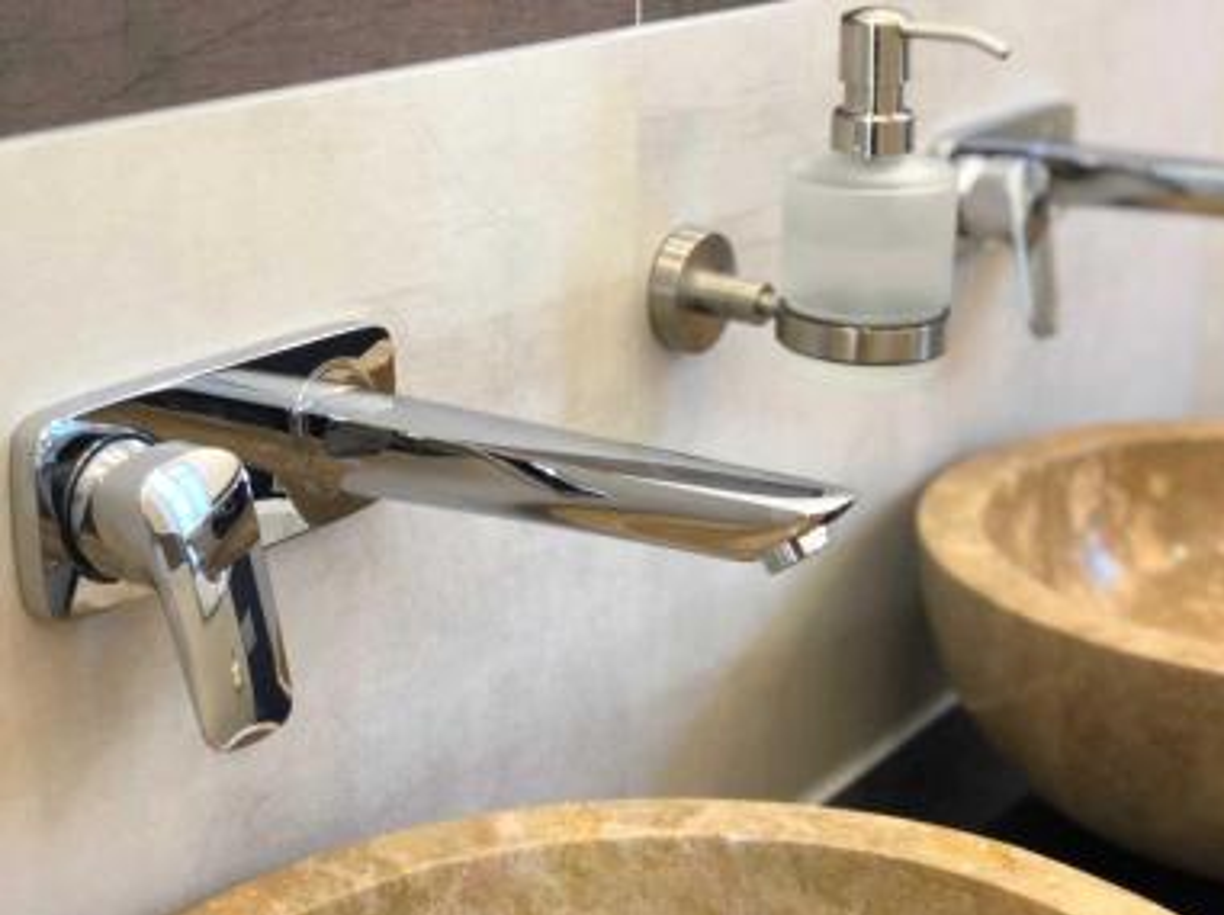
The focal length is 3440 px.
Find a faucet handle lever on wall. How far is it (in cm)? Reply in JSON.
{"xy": [191, 569], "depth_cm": 104.8}
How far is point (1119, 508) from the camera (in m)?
1.647
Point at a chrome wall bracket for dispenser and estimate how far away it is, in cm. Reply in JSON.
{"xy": [727, 296], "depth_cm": 131.8}
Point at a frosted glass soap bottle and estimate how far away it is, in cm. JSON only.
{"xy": [869, 239], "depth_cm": 127.0}
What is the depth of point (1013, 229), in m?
1.532
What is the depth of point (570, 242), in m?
1.273
